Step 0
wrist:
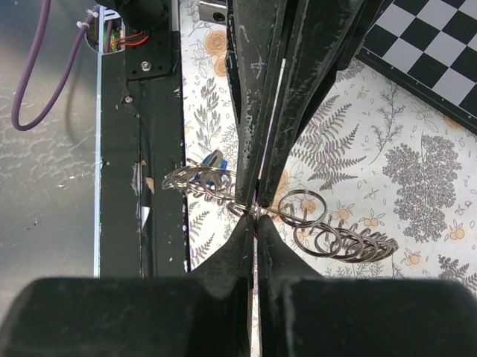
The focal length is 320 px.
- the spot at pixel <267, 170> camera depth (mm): 120
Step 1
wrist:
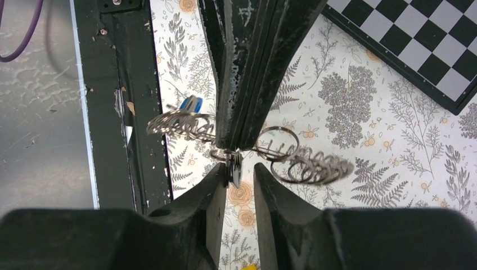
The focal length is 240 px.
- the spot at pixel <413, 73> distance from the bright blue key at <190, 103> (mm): 342
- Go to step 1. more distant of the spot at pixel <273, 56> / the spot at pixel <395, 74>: spot at pixel <395, 74>
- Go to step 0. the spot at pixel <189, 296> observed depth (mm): 33
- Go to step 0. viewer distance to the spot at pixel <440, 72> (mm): 374
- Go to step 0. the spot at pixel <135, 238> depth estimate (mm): 430
